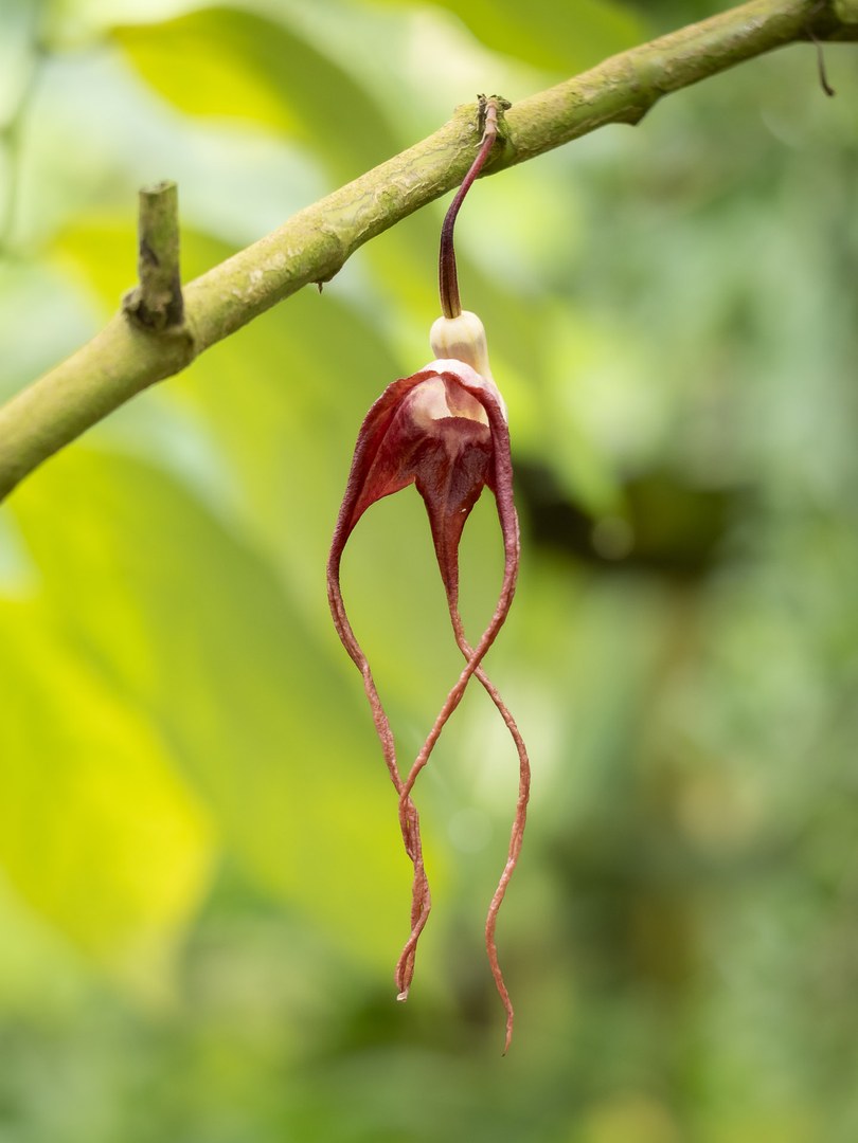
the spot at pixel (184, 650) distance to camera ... 46.1 cm
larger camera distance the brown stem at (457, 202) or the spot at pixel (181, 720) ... the spot at pixel (181, 720)
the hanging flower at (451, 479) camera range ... 32.0 cm
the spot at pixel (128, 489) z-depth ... 45.6 cm
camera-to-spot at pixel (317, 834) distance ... 46.3 cm
